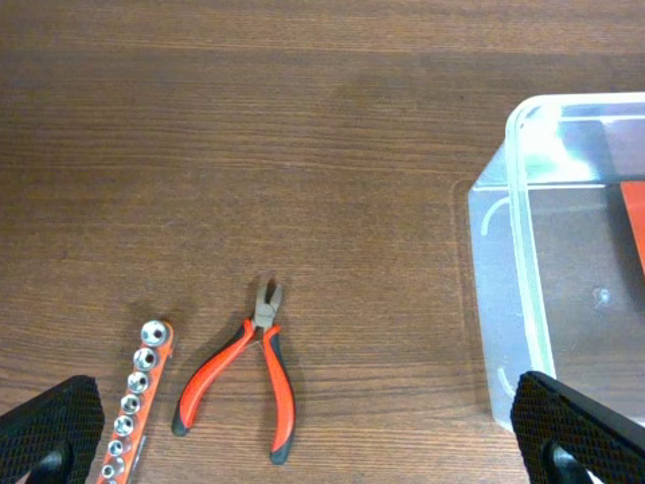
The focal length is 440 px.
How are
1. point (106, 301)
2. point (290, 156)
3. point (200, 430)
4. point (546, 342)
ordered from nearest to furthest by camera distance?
point (546, 342) < point (200, 430) < point (106, 301) < point (290, 156)

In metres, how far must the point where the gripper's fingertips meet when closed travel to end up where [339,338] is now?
0.198

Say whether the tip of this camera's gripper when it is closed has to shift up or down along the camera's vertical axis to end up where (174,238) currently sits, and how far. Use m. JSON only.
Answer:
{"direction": "up", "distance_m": 0.036}

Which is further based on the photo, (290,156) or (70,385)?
(290,156)

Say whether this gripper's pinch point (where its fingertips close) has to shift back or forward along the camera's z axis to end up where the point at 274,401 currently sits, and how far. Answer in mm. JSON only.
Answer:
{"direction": "forward", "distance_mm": 184}

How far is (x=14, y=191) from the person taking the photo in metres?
0.315

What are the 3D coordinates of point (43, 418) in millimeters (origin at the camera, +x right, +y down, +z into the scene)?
(-49, 31, 74)

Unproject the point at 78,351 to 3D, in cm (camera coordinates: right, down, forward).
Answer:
(-16.3, 7.3, 28.5)

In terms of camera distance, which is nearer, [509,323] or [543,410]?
[543,410]

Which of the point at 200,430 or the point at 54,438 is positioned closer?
the point at 54,438

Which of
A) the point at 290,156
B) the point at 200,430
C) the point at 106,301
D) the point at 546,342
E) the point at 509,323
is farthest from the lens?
the point at 290,156

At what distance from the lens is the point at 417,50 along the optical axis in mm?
352

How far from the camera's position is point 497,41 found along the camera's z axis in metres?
0.355

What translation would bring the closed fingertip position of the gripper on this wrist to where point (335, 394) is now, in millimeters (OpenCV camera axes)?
(12, 64, 185)

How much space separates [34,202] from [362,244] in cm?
24.2

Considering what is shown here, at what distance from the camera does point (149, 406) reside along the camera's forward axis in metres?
0.267

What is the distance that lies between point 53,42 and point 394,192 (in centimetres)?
30.5

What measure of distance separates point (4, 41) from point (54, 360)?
269 millimetres

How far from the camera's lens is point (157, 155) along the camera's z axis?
324mm

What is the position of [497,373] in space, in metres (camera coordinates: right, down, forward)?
(0.109, 0.082, 0.275)

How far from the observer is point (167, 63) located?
1.135 feet

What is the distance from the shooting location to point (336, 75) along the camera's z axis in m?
0.344

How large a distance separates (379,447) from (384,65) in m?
0.279

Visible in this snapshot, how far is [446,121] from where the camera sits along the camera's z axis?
13.17 inches

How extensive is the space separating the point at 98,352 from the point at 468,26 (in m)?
0.374

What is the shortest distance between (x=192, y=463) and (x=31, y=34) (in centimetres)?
36.0

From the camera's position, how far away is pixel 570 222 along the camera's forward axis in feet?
1.027
